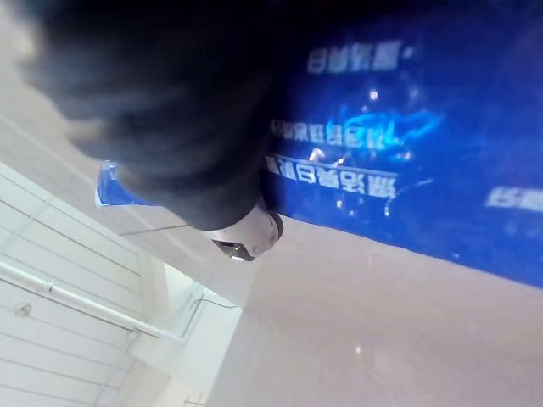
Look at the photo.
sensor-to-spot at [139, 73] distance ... 1.7 inches
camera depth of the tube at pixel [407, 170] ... 2.1 inches
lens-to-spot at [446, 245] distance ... 2.2 inches
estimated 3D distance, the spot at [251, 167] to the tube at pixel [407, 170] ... 1.4 inches
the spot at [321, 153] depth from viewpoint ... 2.4 inches
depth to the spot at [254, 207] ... 2.9 inches
